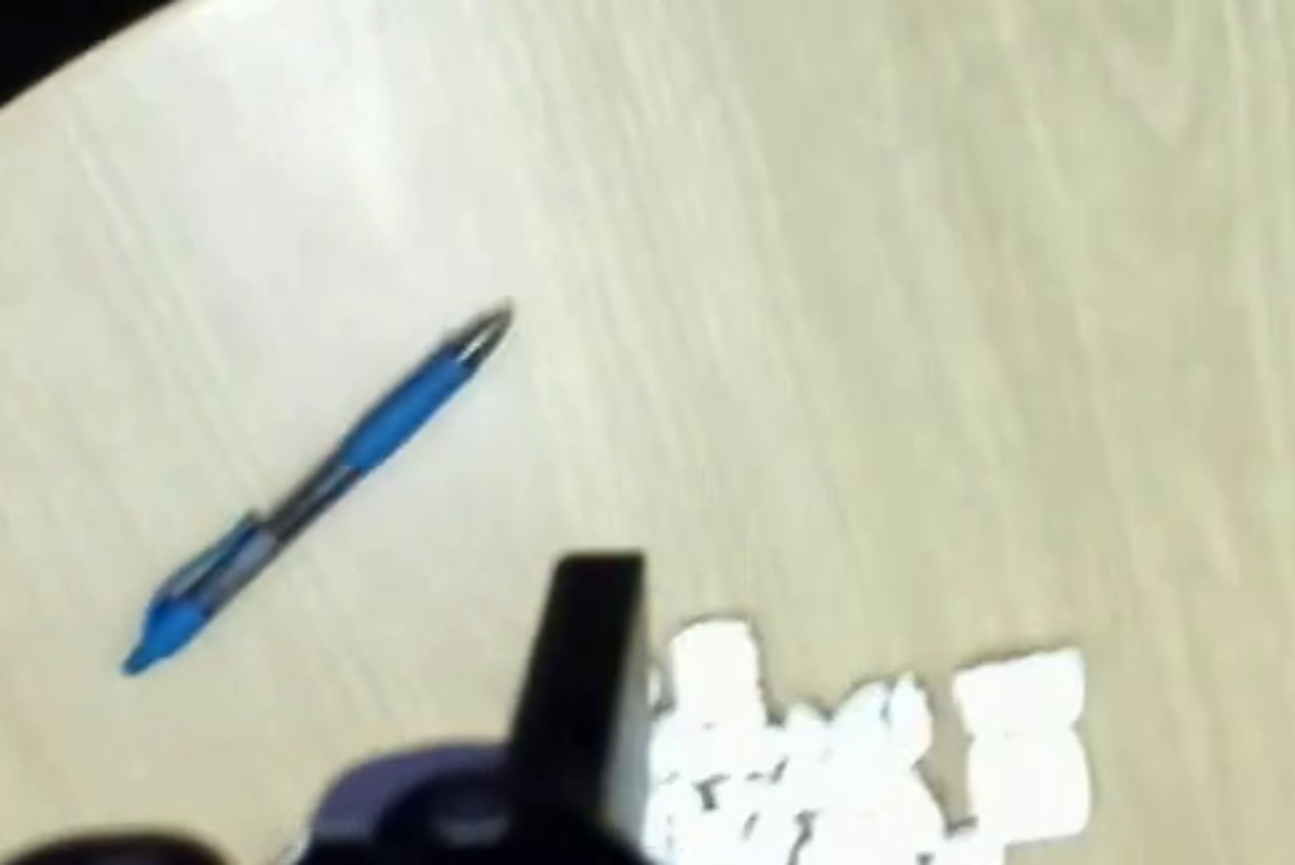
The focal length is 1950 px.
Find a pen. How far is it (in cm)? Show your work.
Location: (320, 491)
Opposite edges: (126, 660), (505, 310)
Span in pixels = √((505 − 126)² + (660 − 310)²) = 516 px
Physical span ≈ 14.6 cm
Depth = focal length × physical span / span in pixels = 1950 × 14.6 / 516 = 55.2 cm
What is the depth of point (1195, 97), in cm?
51.8
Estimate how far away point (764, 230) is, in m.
0.521
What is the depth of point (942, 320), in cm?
53.2
